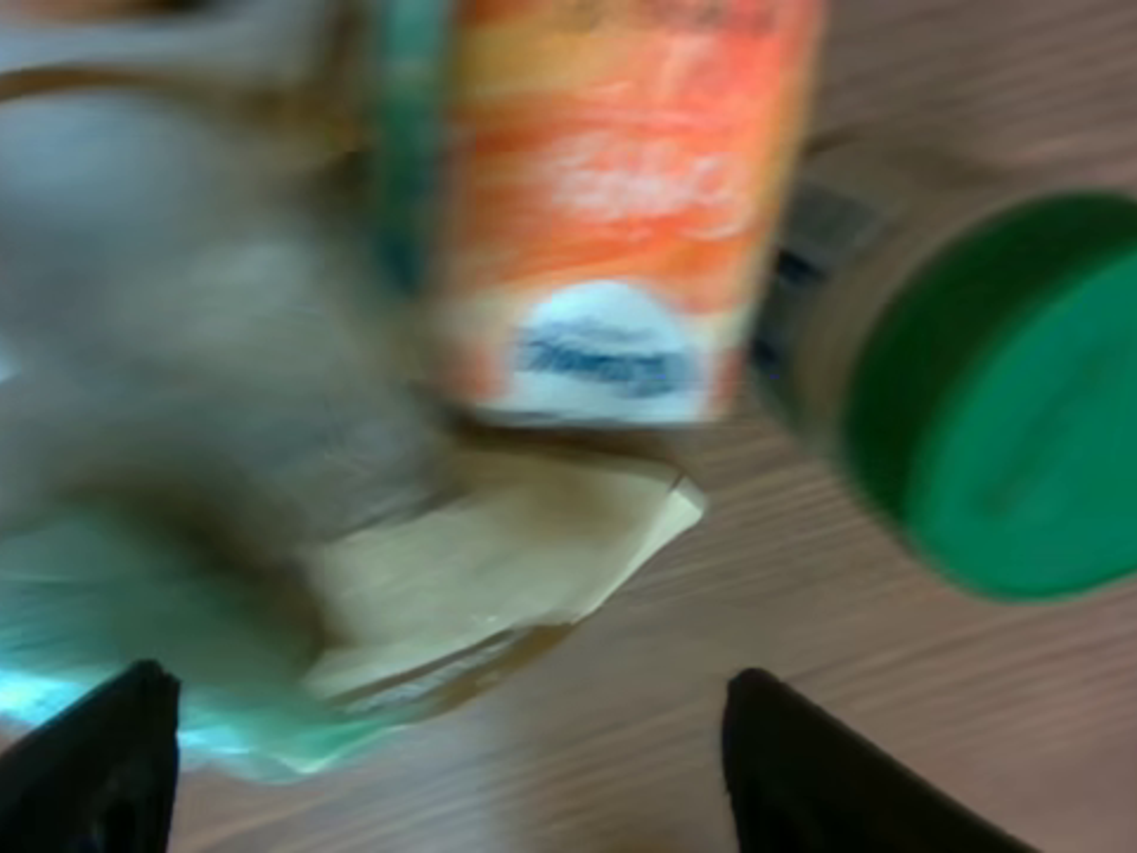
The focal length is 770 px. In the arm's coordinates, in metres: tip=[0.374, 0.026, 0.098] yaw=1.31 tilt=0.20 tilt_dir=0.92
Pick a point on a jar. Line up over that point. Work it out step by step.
Jar: pixel (993, 342)
Where the gripper would land: (391, 364)
Gap right in the image ≈ 0.081 m
Gap up in the image ≈ 0.034 m
Image right, in the arm's axes = (cos(yaw), sin(yaw)) = (cos(1.31), sin(1.31)) = (0.258, 0.966)
Image up, in the arm's axes = (-sin(yaw), cos(yaw)) = (-0.966, 0.258)
Move = gap right × image right + gap up × image up = 0.081 × (0.258, 0.966) + 0.034 × (-0.966, 0.258) = (-0.012, 0.087) m
New position = tip + move = (0.374, 0.026) + (-0.012, 0.087) = (0.362, 0.113) m
Distance to move = √((-0.012)² + 0.087²) = 0.088 m
Already lined up (within 0.02 m)? 0.088 ≥ 0.02, so no
